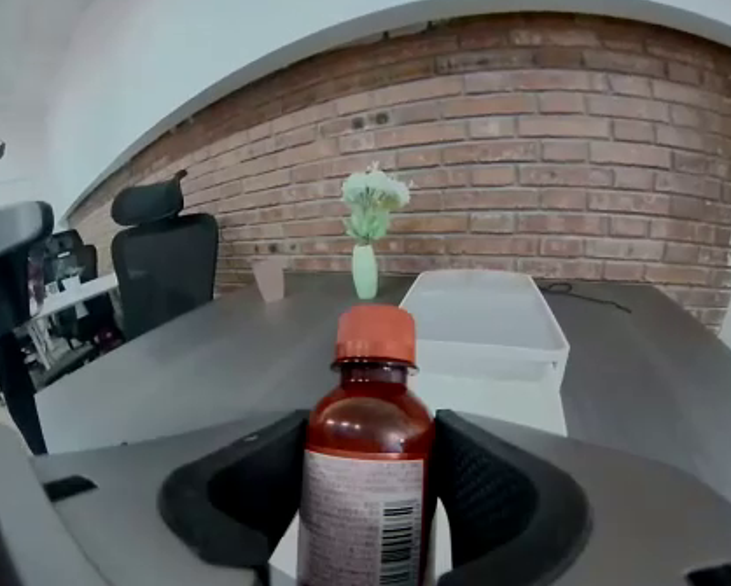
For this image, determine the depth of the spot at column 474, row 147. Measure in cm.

~58.1 cm

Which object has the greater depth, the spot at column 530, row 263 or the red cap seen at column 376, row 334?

The spot at column 530, row 263

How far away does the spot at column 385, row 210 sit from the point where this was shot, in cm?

~55.9 cm

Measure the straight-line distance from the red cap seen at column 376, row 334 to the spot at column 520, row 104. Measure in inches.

~28.5 in

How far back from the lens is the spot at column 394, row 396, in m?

~0.084 m

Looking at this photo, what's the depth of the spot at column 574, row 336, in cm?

~37.9 cm

